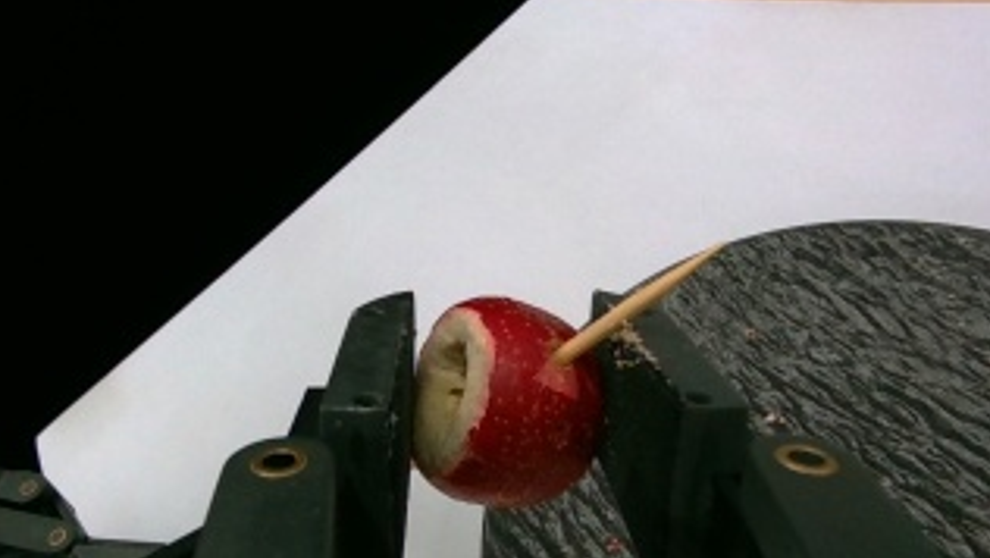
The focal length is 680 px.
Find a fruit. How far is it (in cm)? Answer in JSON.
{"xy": [515, 402], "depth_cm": 8.9}
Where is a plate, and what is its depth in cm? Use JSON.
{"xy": [888, 390], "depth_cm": 20.6}
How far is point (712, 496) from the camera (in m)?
0.073
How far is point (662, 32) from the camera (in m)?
0.425
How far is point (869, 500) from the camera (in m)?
0.061
